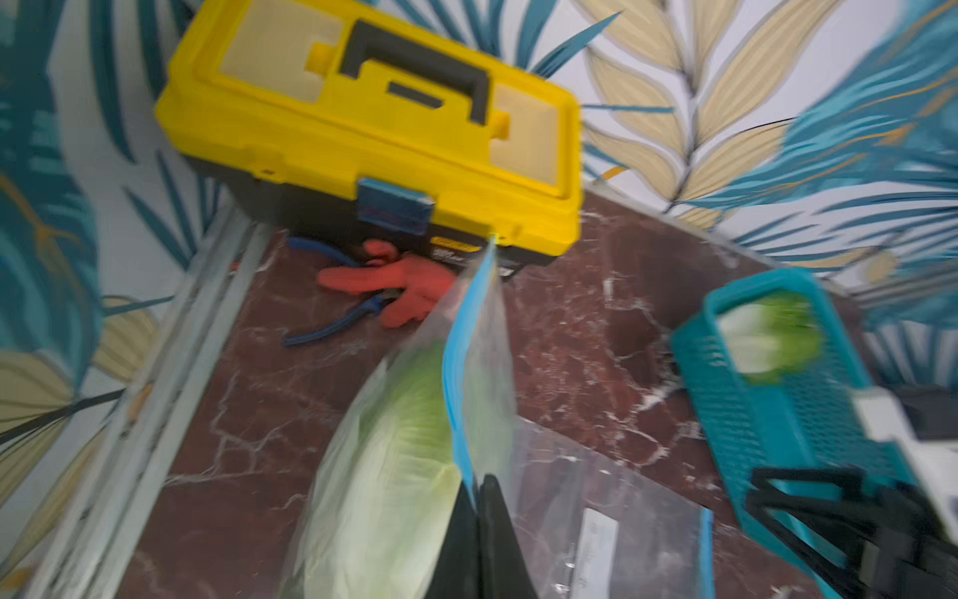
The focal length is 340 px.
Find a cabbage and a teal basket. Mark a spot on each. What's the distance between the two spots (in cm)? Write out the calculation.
Cabbage: at (770, 331), depth ≈ 48.3 cm
Teal basket: at (790, 425), depth ≈ 55.7 cm
Offset across the image ≈ 18.3 cm
Depth offset = 55.7 - 48.3 = 7.4 cm
Total distance = sqrt(offset across the image^2 + depth offset^2) = sqrt(18.3^2 + 7.4^2) = 19.7 cm
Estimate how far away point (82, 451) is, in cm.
31.5
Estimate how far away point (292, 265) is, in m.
0.39
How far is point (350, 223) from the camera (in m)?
0.35
